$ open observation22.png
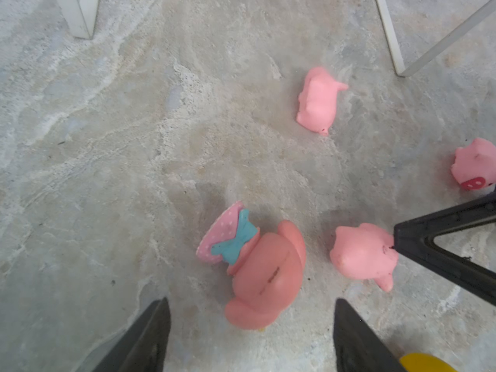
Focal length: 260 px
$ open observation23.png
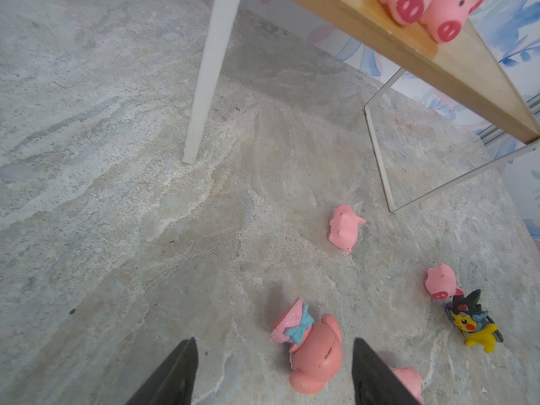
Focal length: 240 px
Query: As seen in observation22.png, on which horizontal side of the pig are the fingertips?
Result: Left
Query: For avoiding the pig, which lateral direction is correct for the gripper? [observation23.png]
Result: Left
